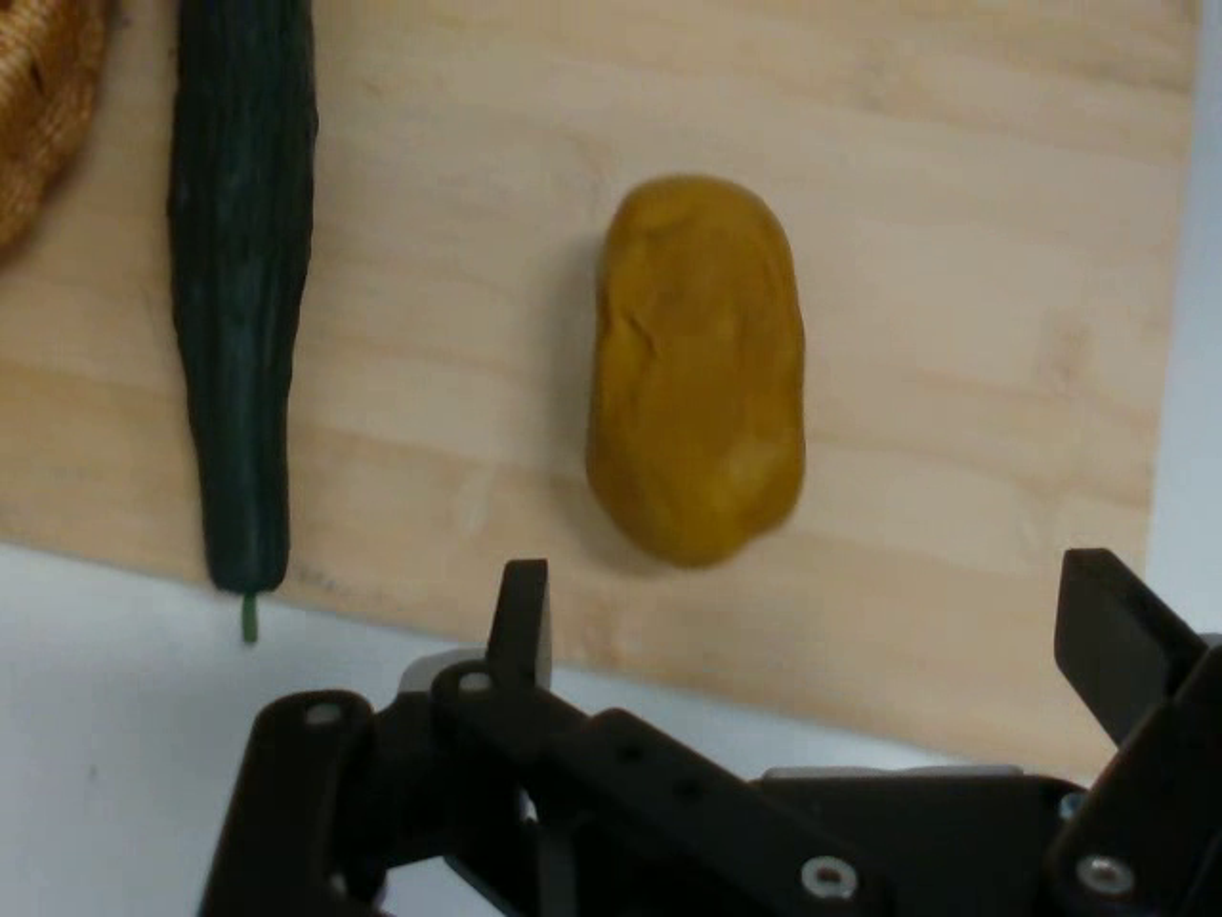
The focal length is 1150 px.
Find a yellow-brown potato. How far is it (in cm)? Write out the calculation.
Position in the image: (697, 440)
Endpoints: (695, 176), (695, 564)
Size in the image = 564 − 176 = 388 px
Real size ≈ 8.7 cm
Distance from the camera = focal length × real size / size in the image = 1150 × 8.7 / 388 = 25.8 cm
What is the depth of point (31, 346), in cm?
30.0
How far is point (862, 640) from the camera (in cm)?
28.1
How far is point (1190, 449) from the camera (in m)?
0.30
